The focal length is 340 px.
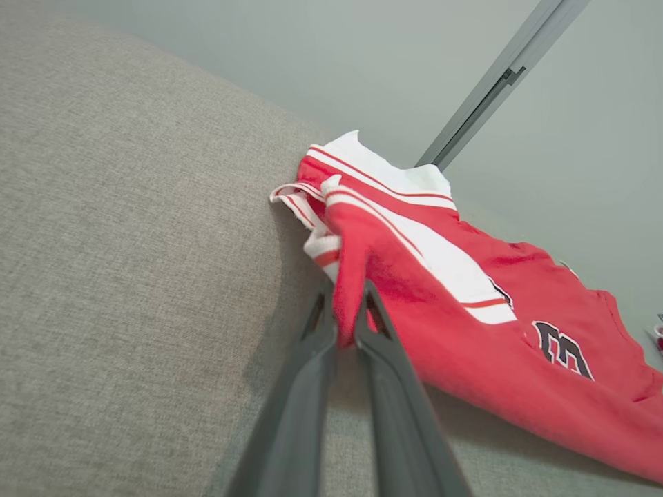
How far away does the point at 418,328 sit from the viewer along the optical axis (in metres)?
0.135

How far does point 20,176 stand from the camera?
0.173 metres

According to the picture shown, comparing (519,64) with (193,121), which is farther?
(519,64)

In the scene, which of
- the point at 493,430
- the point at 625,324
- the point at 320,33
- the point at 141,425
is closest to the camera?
the point at 141,425

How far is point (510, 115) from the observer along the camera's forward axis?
60.2 centimetres

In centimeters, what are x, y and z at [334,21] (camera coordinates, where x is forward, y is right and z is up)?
(50.3, 0.4, 34.5)

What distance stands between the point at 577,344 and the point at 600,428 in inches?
3.43

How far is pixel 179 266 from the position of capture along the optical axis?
17.9 cm

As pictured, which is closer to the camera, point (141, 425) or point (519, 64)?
point (141, 425)

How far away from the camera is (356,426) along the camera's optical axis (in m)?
0.165

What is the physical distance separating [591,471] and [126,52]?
19.00 inches

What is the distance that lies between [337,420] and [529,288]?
0.229 meters

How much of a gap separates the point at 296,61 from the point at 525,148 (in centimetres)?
46.2

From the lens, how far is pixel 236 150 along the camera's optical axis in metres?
0.261

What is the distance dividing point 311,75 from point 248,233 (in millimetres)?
449

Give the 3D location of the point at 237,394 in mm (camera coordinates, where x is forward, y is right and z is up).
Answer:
(153, -41, -64)

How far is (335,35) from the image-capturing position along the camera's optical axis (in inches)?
20.38

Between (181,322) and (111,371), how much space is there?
0.105 ft

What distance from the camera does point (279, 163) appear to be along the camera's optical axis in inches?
10.83

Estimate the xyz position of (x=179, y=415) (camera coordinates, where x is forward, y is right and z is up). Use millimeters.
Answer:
(140, -60, -67)

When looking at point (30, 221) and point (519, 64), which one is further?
point (519, 64)

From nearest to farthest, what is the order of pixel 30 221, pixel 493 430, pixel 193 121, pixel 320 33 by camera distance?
pixel 30 221
pixel 493 430
pixel 193 121
pixel 320 33

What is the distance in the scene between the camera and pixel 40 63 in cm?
23.7
